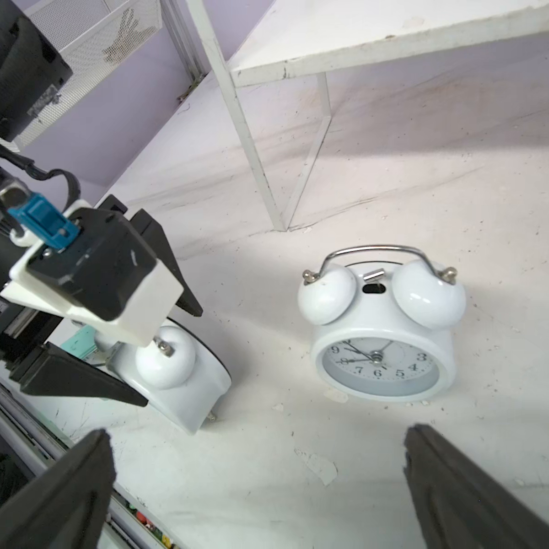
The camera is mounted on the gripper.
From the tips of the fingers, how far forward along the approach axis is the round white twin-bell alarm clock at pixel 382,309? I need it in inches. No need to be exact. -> 3 in.
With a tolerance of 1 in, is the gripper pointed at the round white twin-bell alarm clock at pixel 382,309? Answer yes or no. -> No.
